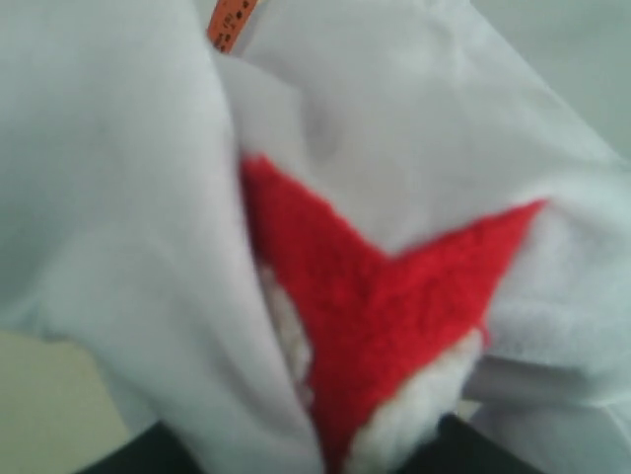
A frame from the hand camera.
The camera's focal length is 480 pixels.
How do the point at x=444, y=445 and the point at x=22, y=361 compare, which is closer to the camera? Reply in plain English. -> Measured from the camera, the closer of the point at x=444, y=445 and the point at x=22, y=361 is the point at x=444, y=445.
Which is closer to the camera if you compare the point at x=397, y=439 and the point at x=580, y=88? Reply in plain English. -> Between the point at x=397, y=439 and the point at x=580, y=88, the one closer to the camera is the point at x=397, y=439.
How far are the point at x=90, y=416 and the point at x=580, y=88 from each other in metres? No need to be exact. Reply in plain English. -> The real-world distance between the point at x=90, y=416 and the point at x=580, y=88 is approximately 0.49 metres.
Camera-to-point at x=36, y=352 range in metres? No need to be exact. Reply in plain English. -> Relative to the camera, the point at x=36, y=352 sits at a depth of 0.47 metres.
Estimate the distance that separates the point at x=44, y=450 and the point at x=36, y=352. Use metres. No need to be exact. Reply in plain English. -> The real-world distance between the point at x=44, y=450 and the point at x=36, y=352 is approximately 0.09 metres.
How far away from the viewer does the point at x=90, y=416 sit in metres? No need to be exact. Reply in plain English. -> Seen from the camera, the point at x=90, y=416 lies at a depth of 0.45 metres.
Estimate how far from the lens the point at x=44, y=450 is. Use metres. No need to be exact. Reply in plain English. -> Relative to the camera, the point at x=44, y=450 sits at a depth of 0.43 metres.
